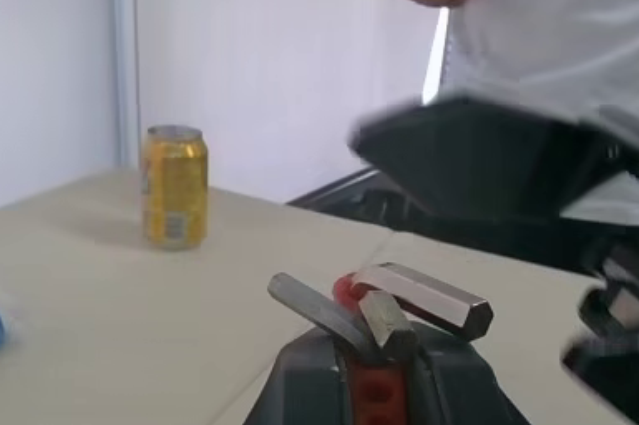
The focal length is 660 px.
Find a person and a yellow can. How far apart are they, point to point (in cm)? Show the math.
Person: at (606, 10), depth ≈ 81.0 cm
Yellow can: at (173, 186), depth ≈ 63.1 cm
Difference in the image plane ≈ 56.3 cm
Depth difference = 81.0 - 63.1 = 17.9 cm
Straight-line distance = √(difference in the image plane² + depth difference²) = √(56.3² + 17.9²) = 59.1 cm
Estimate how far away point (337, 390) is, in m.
0.073
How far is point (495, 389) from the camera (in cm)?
7.4
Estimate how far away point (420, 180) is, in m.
0.154
